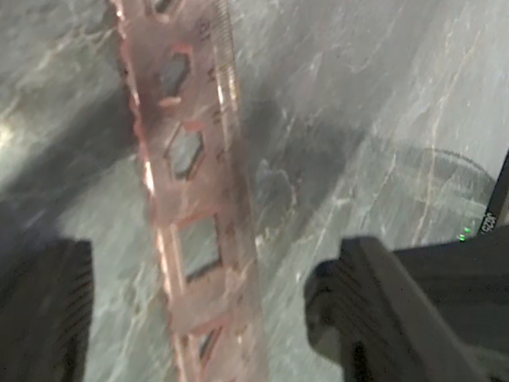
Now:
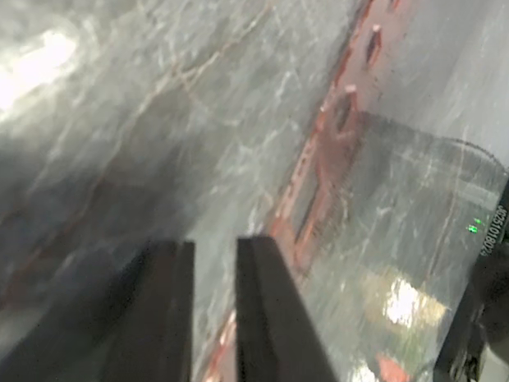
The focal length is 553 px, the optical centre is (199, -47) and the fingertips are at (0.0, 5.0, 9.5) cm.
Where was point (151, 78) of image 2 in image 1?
[50, 36]
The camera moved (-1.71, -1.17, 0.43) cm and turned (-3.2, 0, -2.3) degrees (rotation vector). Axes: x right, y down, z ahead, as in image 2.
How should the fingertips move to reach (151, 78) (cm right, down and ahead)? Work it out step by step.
In image 1: (50, 36)
Lens distortion: small
With the camera's turn undone = (50, 36) rotated by (3.2, 0, 2.3) degrees = (48, -1)
Parallax in x = 48 - 151 = -103 px
Pixels from centre = 48 - 199 = -151 px
Depth = (focal length * move right - pixels from centre * move ahead) / parallax = (553 * (-1.71) - (-151) * 0.43) / (-103) = (-945.63 - (-64.93)) / (-103) = -880.7 / (-103) = 8.6 cm
Right of the camera = (x - centre x) * depth / focal length = (151 - 199) * 8.6 / 553 = -0.7 cm
Down from the camera = (y - centre y) * depth / focal length = (78 - (-47)) * 8.6 / 553 = 1.9 cm
Offset = (right, down, depth) - fingertips = (-0.7, 1.9, 8.6) - (0.0, 5.0, 9.5) = (-0.7, -3.1, -0.9) cm
Between the fingers? no
